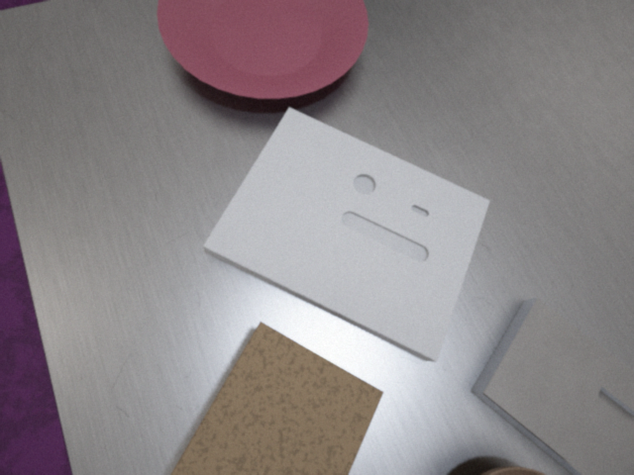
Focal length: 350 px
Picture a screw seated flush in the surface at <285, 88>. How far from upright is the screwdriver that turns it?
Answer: roughly 29°
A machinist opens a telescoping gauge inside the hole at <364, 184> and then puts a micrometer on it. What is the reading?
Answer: roughly 1.7 centimeters
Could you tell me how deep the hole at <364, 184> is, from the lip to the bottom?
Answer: roughly 0.5 centimeters
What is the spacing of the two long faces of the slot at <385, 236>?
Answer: roughly 1.3 centimeters
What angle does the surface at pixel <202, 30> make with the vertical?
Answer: roughly 66°
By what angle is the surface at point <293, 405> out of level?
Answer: roughly 0°
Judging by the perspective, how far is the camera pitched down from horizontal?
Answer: roughly 71°
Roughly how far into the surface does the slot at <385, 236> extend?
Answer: roughly 0.4 centimeters
